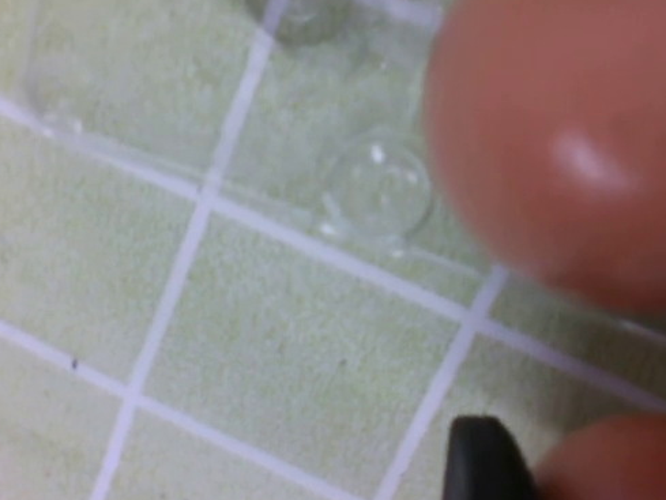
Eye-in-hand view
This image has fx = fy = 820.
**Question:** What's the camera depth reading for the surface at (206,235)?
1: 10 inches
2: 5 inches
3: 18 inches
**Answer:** 2

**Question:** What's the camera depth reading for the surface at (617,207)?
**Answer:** 3 inches

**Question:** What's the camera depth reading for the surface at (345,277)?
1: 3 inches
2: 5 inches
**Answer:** 2

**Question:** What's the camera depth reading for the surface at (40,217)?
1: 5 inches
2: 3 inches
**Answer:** 1

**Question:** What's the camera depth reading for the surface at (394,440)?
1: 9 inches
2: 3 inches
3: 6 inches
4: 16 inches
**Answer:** 3

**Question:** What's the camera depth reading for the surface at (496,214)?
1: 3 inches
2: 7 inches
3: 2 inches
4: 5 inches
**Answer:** 1

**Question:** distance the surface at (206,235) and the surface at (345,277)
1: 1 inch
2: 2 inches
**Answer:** 1

